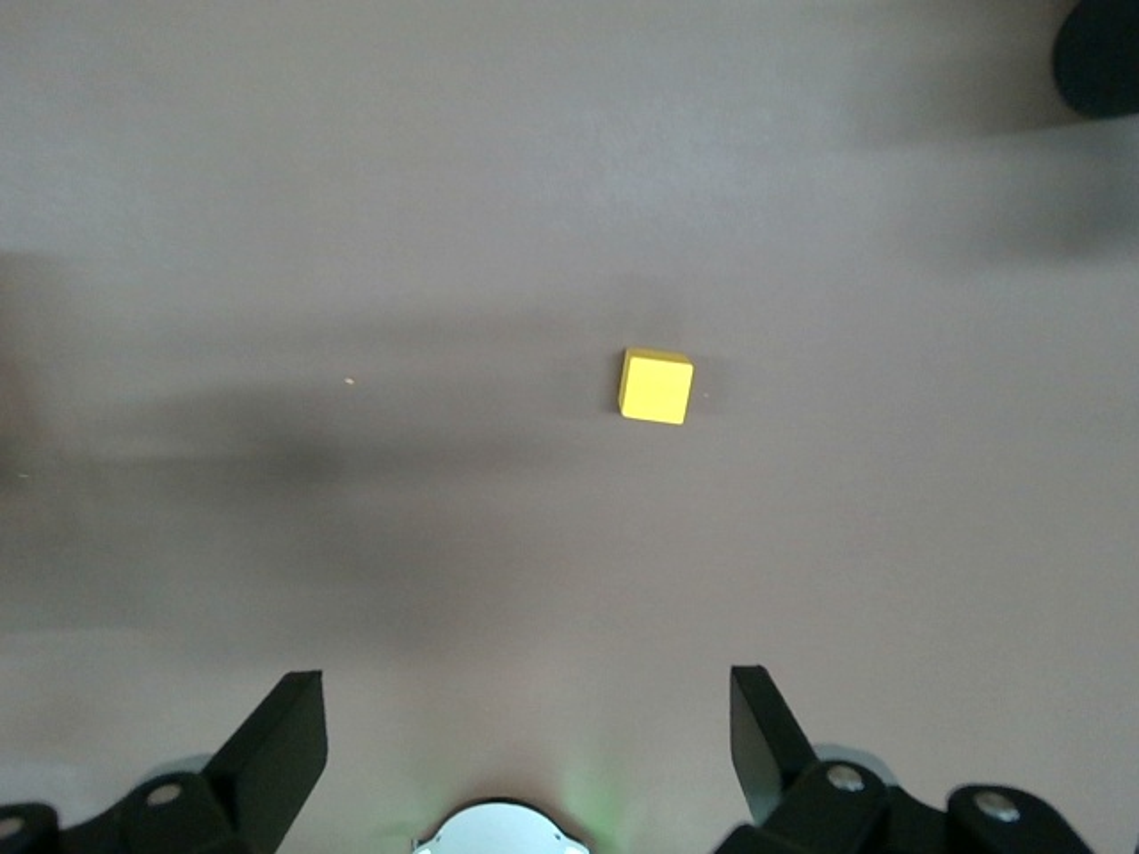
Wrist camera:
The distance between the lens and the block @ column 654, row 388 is 0.542 meters.
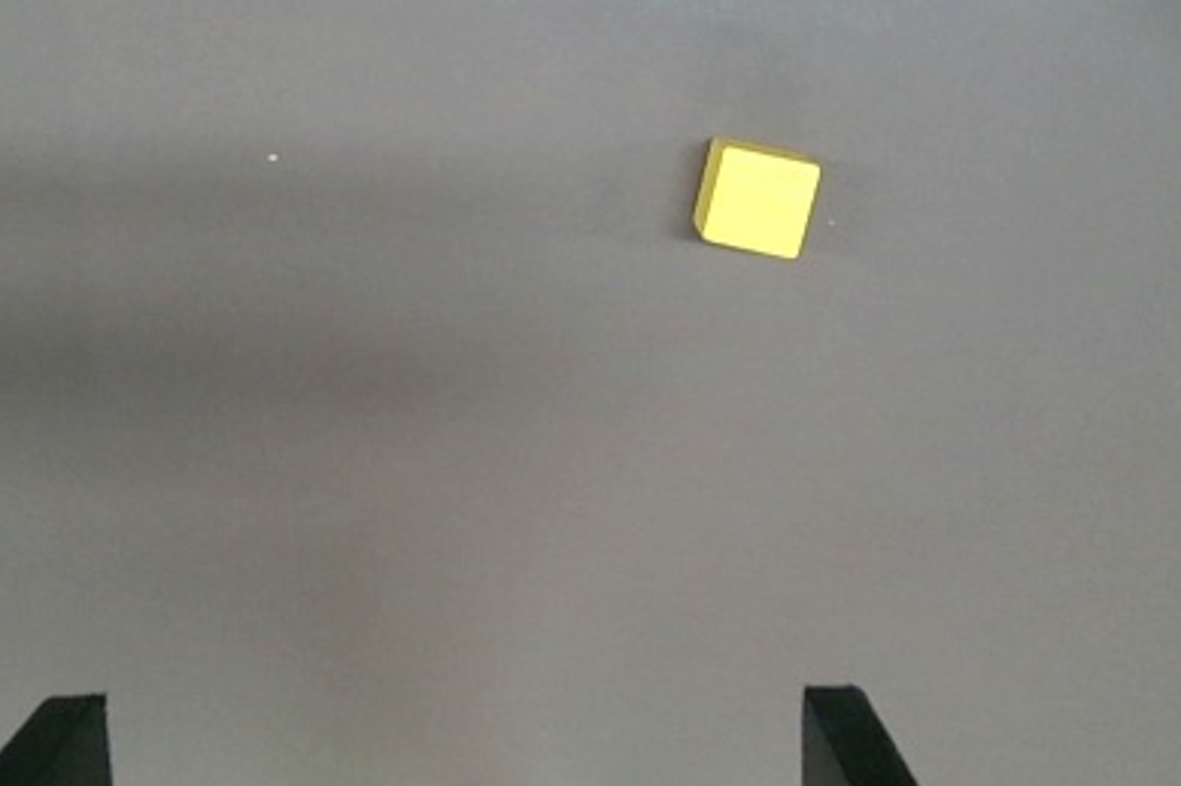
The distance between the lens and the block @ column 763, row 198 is 0.590 meters.
